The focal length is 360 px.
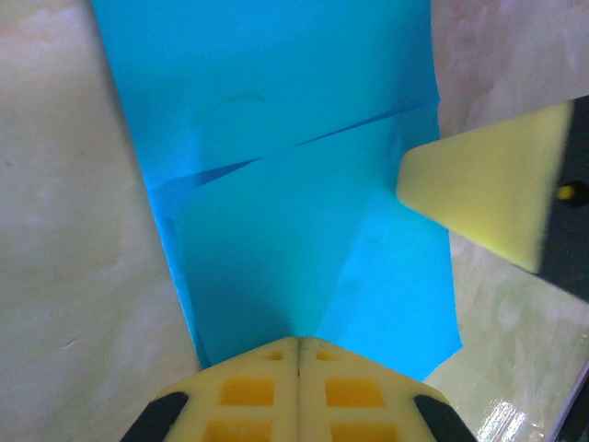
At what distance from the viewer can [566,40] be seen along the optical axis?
0.587ft

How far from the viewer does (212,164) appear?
76mm

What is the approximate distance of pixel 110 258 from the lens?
0.067 meters

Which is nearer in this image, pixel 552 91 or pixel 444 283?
pixel 444 283

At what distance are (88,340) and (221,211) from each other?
35mm

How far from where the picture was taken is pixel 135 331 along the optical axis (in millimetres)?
71

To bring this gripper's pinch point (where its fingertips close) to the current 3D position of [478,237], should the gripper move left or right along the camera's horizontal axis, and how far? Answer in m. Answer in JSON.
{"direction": "right", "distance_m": 0.042}

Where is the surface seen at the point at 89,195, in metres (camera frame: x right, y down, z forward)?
(-0.036, -0.004, 0.063)

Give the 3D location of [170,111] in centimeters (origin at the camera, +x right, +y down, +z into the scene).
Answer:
(-2.4, -2.1, 6.9)

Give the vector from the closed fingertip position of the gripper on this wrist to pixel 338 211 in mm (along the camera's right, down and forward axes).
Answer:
(11, -32, 3)

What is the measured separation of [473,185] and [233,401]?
0.071 metres

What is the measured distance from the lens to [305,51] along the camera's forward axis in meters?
0.086

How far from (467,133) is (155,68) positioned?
0.070 metres

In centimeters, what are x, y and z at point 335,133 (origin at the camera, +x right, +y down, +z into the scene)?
(1.1, -2.3, 9.5)

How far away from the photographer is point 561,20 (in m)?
0.173

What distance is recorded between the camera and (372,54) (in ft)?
0.326

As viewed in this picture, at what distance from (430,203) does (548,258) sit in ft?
0.094

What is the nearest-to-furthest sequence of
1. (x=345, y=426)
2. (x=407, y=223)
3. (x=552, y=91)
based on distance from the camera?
1. (x=345, y=426)
2. (x=407, y=223)
3. (x=552, y=91)

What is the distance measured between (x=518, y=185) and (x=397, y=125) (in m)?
0.042

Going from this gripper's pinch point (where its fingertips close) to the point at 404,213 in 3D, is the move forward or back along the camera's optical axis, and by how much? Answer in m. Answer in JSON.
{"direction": "forward", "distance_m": 0.020}

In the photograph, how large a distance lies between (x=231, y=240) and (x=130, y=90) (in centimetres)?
3.5

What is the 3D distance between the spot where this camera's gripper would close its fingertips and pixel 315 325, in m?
0.006

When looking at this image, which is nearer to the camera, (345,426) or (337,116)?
(345,426)

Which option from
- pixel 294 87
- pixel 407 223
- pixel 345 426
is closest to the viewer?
pixel 345 426

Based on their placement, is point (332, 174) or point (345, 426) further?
point (332, 174)

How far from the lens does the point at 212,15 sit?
0.072 m

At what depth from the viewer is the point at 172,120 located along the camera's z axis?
70 millimetres
